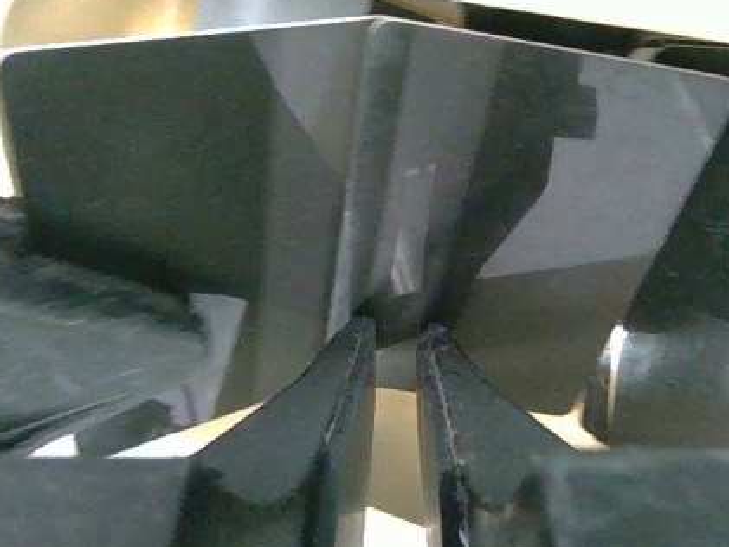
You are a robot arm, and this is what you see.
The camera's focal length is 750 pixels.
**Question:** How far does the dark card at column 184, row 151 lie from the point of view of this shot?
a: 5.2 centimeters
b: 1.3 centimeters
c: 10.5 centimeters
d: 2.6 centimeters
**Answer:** c

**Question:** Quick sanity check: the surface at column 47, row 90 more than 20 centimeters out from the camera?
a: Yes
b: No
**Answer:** b

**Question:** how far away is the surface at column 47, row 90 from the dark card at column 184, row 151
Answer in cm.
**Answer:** 1.9 centimeters.

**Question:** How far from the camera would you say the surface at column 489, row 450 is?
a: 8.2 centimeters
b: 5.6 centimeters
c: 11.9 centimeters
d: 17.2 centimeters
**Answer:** a

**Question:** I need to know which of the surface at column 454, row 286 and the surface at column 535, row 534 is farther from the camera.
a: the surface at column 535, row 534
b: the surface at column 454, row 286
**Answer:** b

